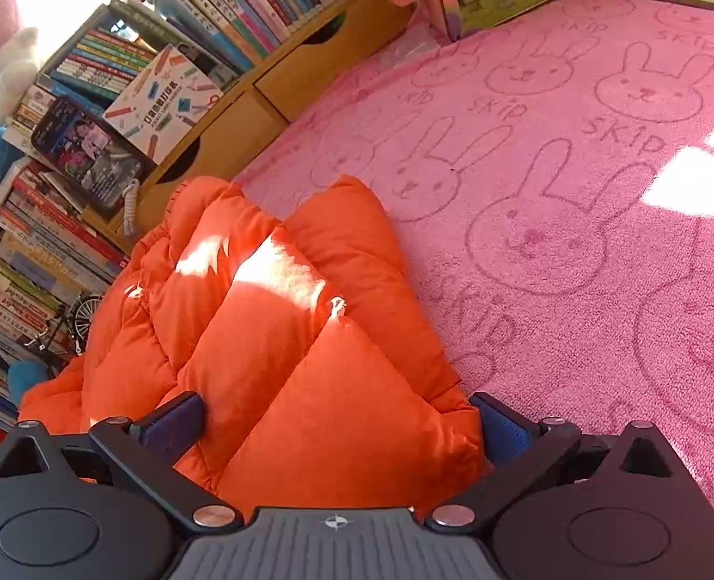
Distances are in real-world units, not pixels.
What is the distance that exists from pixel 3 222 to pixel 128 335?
40.1 cm

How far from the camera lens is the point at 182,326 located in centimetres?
16.1

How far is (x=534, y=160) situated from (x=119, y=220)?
17.50 inches

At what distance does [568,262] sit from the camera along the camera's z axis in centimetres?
16.4

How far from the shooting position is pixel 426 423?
0.10 meters

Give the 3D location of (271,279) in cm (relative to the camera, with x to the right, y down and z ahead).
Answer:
(-2.9, -0.4, 13.6)

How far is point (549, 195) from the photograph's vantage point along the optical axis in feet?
0.62

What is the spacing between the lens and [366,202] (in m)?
0.21

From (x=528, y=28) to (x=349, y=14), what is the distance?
0.23 meters

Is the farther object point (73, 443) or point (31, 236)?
point (31, 236)

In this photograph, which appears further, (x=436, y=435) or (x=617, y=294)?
(x=617, y=294)

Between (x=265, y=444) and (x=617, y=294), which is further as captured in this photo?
(x=617, y=294)

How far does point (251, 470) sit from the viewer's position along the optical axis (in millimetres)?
110

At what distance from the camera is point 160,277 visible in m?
0.19

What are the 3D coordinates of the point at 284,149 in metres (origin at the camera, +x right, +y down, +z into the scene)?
(-0.080, -0.159, 0.435)

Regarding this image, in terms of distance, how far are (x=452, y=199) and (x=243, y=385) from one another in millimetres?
163

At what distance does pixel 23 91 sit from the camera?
0.34 m

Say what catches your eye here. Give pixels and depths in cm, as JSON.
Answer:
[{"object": "pink rabbit-print cloth", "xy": [572, 209], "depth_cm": 17.7}, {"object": "jacket", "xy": [272, 338], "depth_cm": 12.6}]
